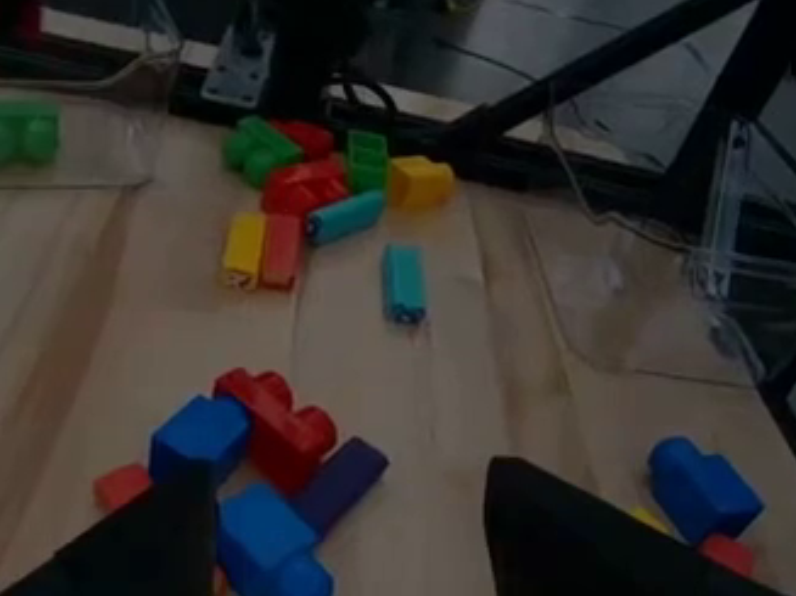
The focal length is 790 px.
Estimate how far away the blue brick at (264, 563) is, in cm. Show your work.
Real size ~ 4.1 cm
Endpoints: (235, 591), (305, 526)
Size in the image = sqrt((305 - 235)**2 + (591 - 526)**2) = 96 px
Depth = focal length * real size / size in the image = 790 * 4.1 / 96 = 33.7 cm
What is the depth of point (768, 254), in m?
0.702
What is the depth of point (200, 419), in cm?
38.4
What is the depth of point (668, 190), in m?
0.716
